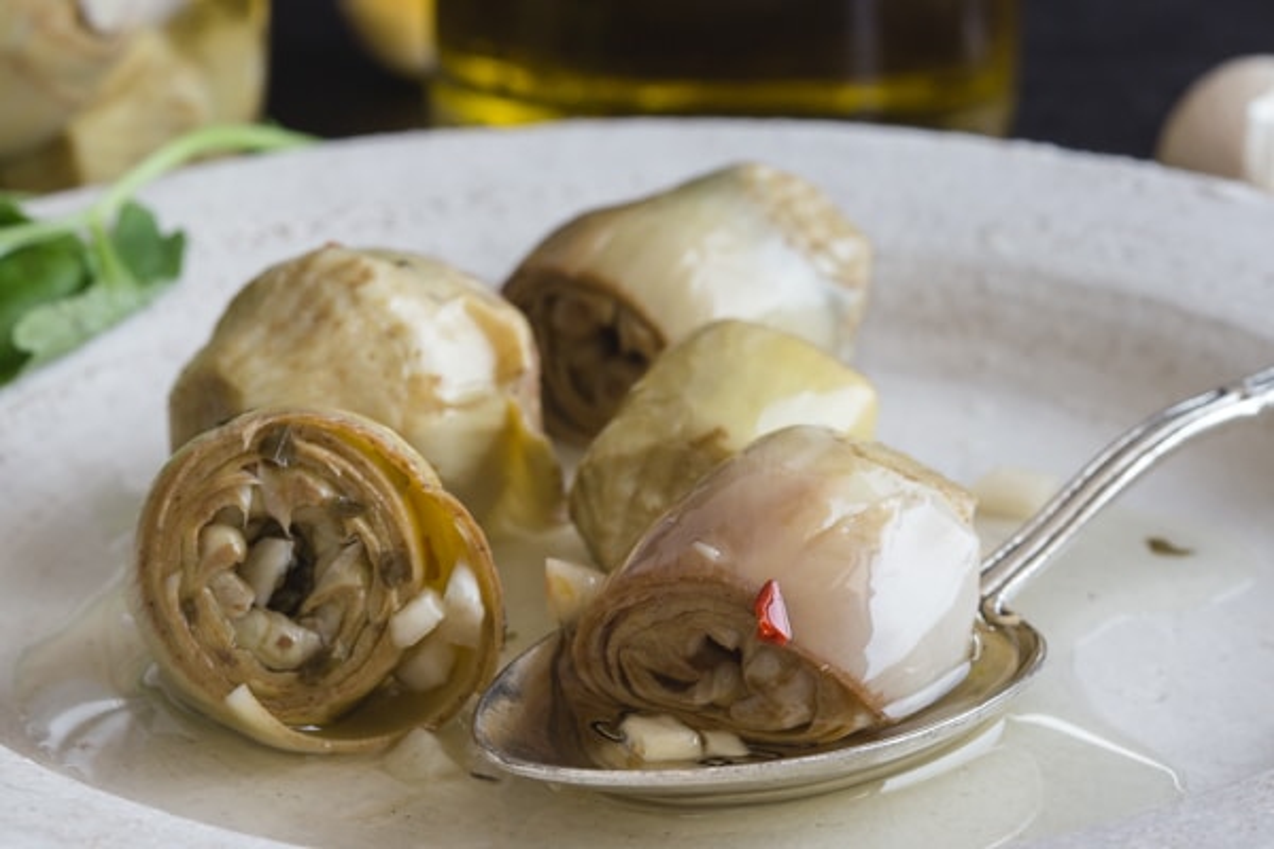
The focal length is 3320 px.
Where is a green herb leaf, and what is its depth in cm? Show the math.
Pixel: (111, 293)
Opposite edges: (24, 364), (179, 232)
Size in the image = sqrt((179 - 24)^2 + (364 - 232)^2) = 204 px
Real size ≈ 2.6 cm
Depth = focal length * real size / size in the image = 3320 * 2.6 / 204 = 42.3 cm
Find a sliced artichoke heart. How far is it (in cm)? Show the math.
Pixel: (829, 603)
Opposite edges: (561, 680), (973, 531)
Size in the image = sqrt((973 - 561)^2 + (680 - 531)^2) = 438 px
Real size ≈ 4.3 cm
Depth = focal length * real size / size in the image = 3320 * 4.3 / 438 = 32.6 cm
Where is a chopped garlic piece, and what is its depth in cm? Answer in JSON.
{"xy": [1013, 493], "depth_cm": 38.6}
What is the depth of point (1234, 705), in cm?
35.1
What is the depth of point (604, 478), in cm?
35.8
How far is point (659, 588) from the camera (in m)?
0.32
